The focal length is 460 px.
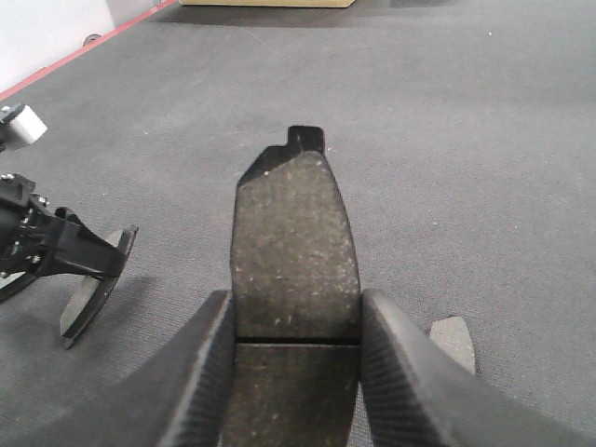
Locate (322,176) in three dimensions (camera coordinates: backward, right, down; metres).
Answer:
(-0.134, 0.008, -0.009)

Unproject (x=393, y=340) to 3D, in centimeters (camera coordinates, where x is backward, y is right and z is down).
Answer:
(-9.4, 2.0, 2.7)

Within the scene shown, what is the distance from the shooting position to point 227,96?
0.744 meters

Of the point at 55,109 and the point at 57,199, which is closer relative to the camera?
the point at 57,199

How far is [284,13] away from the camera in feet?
3.408

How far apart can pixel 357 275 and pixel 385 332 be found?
0.083ft

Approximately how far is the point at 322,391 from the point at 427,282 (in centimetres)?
30.5

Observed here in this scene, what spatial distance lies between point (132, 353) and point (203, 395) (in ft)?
1.108

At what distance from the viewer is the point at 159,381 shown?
79 mm

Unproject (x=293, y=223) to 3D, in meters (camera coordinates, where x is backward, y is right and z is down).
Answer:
(-0.125, -0.001, 0.004)

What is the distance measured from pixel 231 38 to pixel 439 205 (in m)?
0.656

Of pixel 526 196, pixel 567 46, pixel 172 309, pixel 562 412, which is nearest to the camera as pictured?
pixel 562 412

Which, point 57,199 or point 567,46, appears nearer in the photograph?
point 57,199

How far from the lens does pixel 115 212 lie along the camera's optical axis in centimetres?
54.0

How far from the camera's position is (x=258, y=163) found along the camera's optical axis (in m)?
0.136

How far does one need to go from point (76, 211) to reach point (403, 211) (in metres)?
0.379

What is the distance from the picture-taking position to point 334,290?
0.389 feet

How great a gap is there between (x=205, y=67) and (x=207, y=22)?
269 mm

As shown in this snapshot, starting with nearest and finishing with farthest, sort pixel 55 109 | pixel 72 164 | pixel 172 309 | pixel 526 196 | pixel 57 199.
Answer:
1. pixel 172 309
2. pixel 526 196
3. pixel 57 199
4. pixel 72 164
5. pixel 55 109

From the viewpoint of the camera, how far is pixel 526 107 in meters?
0.600

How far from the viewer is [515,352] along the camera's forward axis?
0.340 metres

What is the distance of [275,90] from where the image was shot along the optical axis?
73.6cm

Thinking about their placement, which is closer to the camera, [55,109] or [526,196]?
[526,196]
